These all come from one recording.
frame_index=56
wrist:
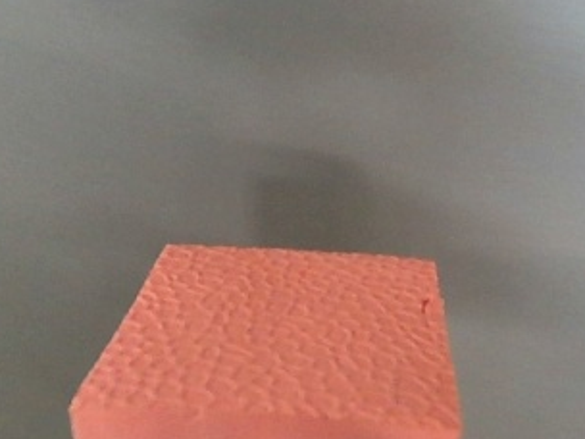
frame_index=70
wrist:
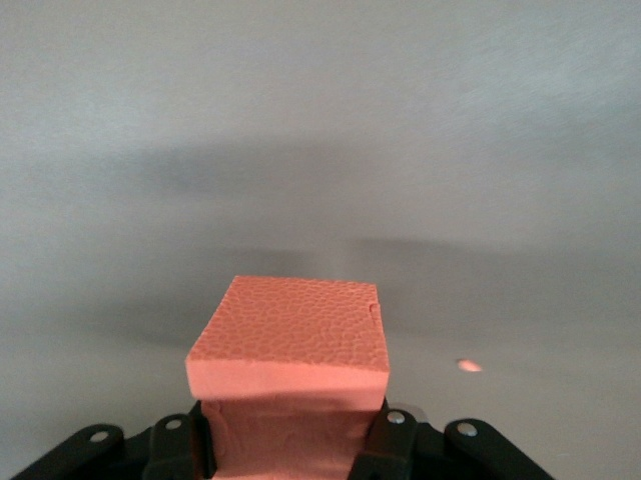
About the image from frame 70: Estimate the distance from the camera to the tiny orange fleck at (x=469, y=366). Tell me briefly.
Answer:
25.1 cm.
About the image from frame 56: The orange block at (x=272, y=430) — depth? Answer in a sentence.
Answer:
That's 11.5 cm.
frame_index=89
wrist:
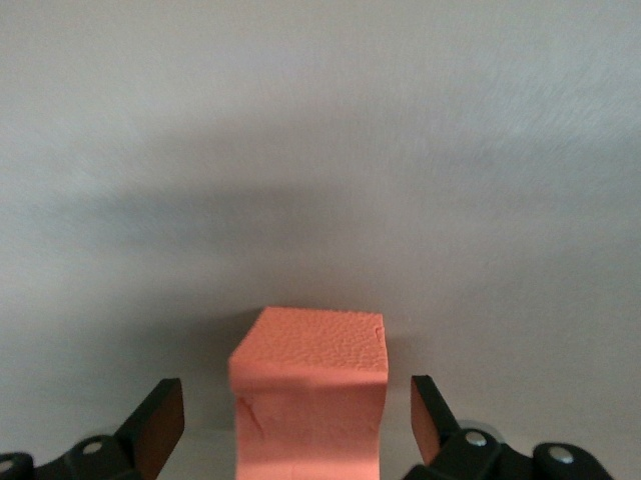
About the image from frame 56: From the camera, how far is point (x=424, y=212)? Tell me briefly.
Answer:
Roughly 23.4 cm.
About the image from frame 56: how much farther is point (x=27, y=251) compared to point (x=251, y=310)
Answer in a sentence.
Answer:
Point (x=27, y=251) is farther by 14.0 cm.
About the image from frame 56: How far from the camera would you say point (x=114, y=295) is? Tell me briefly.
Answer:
27.6 cm.
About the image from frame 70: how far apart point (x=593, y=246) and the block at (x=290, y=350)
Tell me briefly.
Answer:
~19.6 cm
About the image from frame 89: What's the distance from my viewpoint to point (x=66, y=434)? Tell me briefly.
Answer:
Roughly 22.9 cm.
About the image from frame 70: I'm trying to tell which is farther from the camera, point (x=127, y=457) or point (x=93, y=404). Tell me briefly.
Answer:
Point (x=93, y=404), by depth.
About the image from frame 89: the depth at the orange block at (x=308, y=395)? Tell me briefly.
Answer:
Roughly 14.1 cm from the viewpoint.
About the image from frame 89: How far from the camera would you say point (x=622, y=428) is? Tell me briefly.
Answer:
About 19.2 cm from the camera.
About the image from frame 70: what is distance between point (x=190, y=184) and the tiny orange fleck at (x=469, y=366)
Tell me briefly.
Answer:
Around 21.3 cm, point to point.
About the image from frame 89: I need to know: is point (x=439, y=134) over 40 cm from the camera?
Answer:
No.
